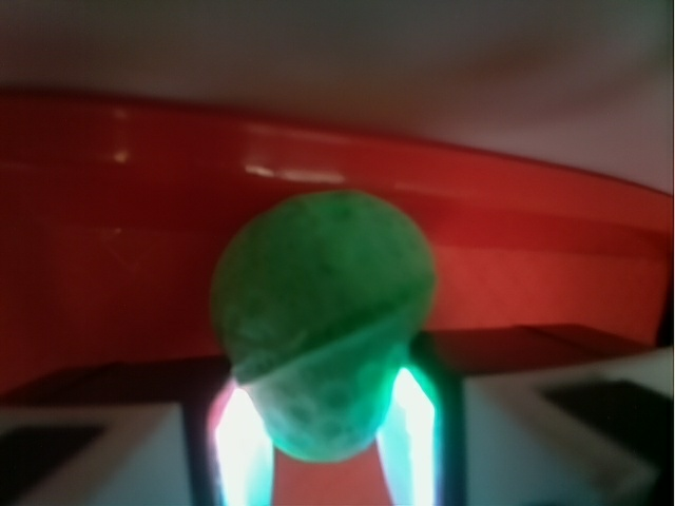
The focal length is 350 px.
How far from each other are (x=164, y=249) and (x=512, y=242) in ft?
0.301

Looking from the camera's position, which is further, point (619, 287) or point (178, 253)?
point (619, 287)

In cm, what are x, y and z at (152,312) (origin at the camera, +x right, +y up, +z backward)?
(-3.8, -1.2, -7.7)

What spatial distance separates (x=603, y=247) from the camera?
0.106 metres

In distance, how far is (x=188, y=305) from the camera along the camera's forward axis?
0.258ft

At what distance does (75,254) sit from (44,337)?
19 mm

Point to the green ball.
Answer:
[323,316]

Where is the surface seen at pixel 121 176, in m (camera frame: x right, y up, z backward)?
(-0.039, 0.016, -0.067)

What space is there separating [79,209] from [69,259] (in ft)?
0.037

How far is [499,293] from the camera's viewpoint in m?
0.100

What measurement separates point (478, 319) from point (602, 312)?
0.176 feet

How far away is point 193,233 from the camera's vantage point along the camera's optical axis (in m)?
0.078

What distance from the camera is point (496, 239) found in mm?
95

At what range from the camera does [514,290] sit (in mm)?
101

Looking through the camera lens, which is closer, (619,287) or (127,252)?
(127,252)

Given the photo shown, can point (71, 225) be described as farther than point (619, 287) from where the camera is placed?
No

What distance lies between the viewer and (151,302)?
0.076 meters

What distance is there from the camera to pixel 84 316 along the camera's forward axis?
0.073 meters
